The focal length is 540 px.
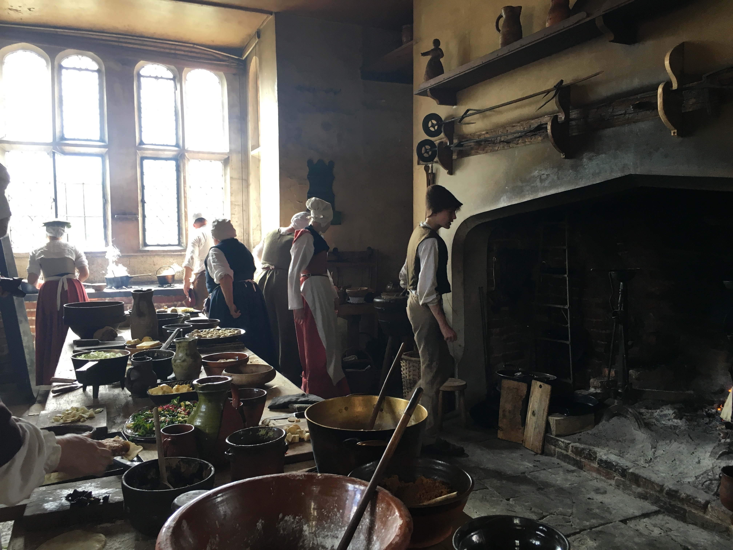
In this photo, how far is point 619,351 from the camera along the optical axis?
148 inches

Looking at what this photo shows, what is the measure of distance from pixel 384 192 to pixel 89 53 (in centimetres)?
415

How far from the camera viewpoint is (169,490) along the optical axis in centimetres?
114

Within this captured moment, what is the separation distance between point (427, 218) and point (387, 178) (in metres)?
3.07

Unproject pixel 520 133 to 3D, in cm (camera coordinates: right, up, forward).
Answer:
(100, 92, 348)

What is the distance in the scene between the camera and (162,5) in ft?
19.7

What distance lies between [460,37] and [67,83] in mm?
5281

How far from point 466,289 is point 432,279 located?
2.95 ft

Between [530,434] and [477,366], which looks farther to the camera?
[477,366]

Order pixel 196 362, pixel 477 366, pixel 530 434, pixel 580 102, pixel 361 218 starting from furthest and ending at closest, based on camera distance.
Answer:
1. pixel 361 218
2. pixel 477 366
3. pixel 530 434
4. pixel 580 102
5. pixel 196 362

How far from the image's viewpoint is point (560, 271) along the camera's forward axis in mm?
4559

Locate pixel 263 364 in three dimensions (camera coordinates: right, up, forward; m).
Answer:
(-0.49, -0.42, 2.55)

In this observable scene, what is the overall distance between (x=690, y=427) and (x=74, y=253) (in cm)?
515

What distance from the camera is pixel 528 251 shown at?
473cm

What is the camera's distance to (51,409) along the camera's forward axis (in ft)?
6.91

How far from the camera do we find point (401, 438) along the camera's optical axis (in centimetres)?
123

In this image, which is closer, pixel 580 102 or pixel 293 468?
pixel 293 468

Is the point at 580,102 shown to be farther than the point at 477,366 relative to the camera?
No

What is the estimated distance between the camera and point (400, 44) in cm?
656

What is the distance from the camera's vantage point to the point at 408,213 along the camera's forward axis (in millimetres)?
6734

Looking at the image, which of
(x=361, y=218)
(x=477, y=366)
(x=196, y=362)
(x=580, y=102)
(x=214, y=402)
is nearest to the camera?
(x=214, y=402)

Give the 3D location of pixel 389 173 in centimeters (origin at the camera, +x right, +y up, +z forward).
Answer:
(28, 125, 664)

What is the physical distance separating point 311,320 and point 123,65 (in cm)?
488
